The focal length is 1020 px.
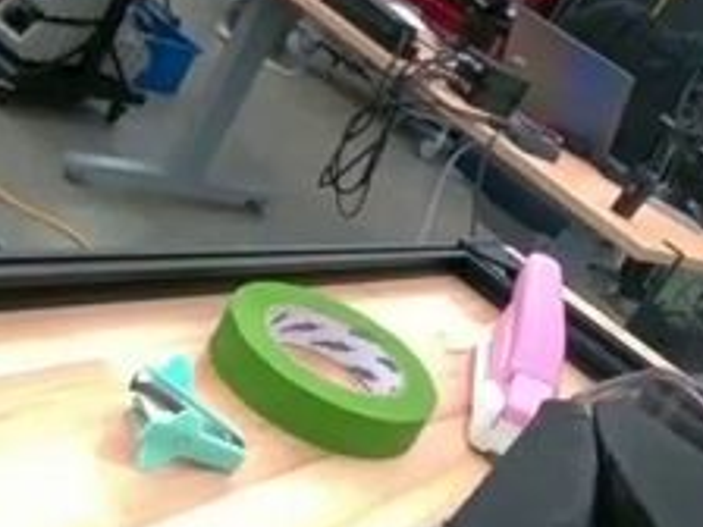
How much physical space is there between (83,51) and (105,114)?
258mm

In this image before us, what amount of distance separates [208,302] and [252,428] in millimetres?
109

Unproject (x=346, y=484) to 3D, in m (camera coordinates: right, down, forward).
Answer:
(-0.001, 0.104, 0.480)

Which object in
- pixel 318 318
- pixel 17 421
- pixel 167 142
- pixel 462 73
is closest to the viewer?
pixel 17 421

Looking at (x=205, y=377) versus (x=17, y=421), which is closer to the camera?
(x=17, y=421)

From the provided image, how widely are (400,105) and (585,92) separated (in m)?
0.453

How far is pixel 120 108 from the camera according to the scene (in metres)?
3.442

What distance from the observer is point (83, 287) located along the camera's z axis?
515 mm

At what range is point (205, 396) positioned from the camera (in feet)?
1.614

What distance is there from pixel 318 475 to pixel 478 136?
155.5cm

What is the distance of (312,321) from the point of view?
0.577 m

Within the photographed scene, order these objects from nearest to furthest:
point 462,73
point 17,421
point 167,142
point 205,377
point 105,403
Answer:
1. point 17,421
2. point 105,403
3. point 205,377
4. point 462,73
5. point 167,142

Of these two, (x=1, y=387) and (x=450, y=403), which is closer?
(x=1, y=387)

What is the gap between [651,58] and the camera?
3.133 meters

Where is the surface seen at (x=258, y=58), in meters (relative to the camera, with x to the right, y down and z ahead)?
(-0.250, -0.585, 2.979)

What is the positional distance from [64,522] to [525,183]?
160.5 centimetres

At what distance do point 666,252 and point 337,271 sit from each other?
127.1 cm

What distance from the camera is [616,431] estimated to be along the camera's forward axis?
3.67 inches

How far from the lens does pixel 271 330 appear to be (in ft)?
1.791

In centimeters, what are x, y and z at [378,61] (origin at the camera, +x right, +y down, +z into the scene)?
(6.4, -42.6, 216.7)

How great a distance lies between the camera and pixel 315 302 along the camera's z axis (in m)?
0.590

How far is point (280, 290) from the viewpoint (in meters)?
0.581
